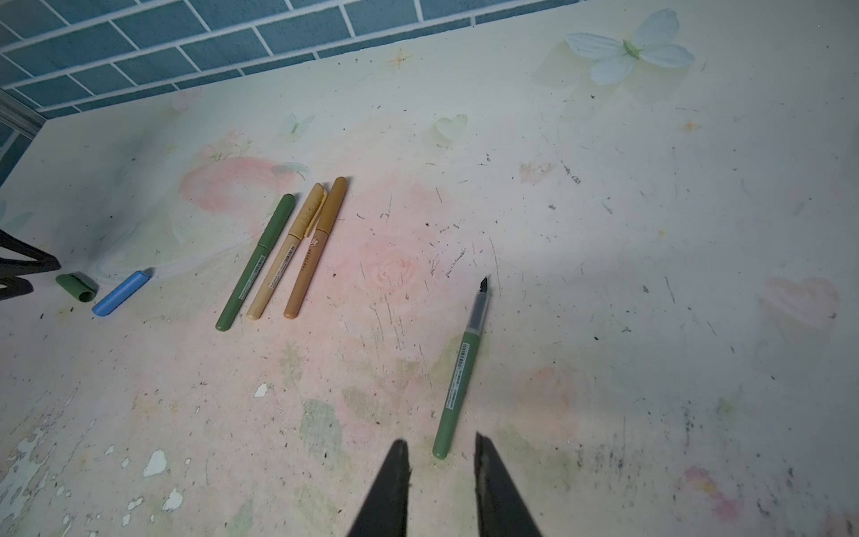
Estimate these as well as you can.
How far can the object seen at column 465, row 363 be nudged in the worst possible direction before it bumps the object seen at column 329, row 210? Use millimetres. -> 148
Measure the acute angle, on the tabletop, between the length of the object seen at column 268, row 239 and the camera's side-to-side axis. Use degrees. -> 70
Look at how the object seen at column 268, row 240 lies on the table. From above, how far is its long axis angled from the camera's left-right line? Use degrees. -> 70
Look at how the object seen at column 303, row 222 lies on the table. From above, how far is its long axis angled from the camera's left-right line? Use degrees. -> 67
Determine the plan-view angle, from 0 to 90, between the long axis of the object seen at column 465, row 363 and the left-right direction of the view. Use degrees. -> 71
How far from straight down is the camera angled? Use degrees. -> 29
